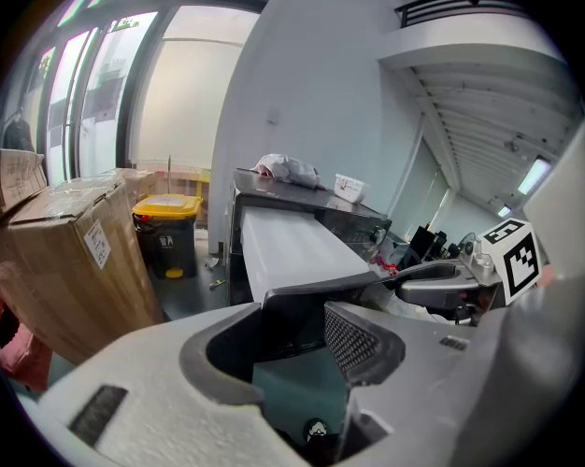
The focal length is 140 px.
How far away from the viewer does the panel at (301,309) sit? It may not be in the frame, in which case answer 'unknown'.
11.3 centimeters.
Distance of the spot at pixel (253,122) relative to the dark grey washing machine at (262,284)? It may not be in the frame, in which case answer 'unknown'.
unknown
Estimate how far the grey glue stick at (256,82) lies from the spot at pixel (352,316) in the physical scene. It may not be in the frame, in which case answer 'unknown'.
unknown
